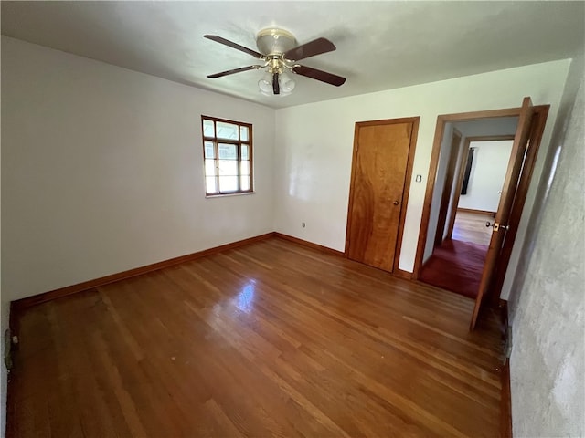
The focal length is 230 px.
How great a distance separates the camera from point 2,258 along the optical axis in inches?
82.2

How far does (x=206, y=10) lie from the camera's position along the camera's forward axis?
149 centimetres

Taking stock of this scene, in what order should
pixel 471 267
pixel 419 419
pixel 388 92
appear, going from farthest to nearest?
pixel 471 267
pixel 388 92
pixel 419 419

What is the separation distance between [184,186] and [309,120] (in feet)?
7.15

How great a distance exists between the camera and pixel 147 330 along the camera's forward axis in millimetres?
2021

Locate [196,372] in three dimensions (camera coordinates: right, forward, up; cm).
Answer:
(-68, 165, -109)

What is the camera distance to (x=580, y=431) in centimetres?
68

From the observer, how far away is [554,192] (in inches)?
62.5

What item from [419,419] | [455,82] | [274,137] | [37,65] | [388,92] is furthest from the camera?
[274,137]

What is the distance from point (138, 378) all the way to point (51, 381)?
54 cm

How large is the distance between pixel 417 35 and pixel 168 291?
328cm

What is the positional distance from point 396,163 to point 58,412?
366 cm

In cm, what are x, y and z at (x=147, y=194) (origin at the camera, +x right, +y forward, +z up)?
(-180, 290, 30)

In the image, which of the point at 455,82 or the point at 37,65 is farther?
the point at 455,82

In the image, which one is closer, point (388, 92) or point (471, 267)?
point (388, 92)

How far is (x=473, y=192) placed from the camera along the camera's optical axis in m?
7.56

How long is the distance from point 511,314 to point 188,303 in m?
3.07

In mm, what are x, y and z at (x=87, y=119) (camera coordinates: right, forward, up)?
(-2082, 2369, 1006)

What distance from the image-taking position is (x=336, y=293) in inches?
106

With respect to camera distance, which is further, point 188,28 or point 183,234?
point 183,234

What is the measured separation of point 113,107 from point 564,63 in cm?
427

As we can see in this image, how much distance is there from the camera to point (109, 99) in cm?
247

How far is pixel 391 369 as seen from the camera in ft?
5.65
